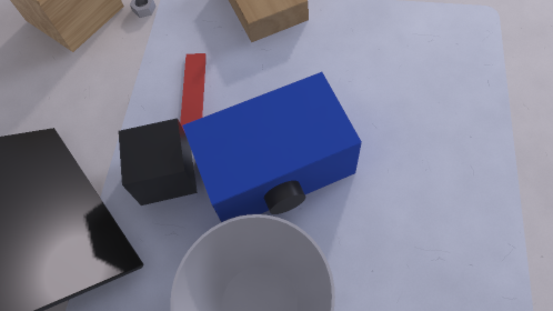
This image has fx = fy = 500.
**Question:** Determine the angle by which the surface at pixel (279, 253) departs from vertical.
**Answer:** About 34°

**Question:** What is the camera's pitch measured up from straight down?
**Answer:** About 25°

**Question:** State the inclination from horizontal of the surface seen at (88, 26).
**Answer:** About 90°

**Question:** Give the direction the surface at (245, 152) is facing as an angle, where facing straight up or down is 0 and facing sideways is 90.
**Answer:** About 0°

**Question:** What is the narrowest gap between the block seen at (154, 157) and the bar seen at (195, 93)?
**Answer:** About 0.7 cm

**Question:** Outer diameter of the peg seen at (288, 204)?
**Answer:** About 2.3 cm

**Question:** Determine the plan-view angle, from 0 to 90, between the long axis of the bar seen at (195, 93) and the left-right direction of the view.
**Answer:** About 89°

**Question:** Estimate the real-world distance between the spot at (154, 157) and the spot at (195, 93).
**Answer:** About 7.2 cm

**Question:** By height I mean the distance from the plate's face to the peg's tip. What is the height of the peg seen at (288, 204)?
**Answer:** About 0.9 cm

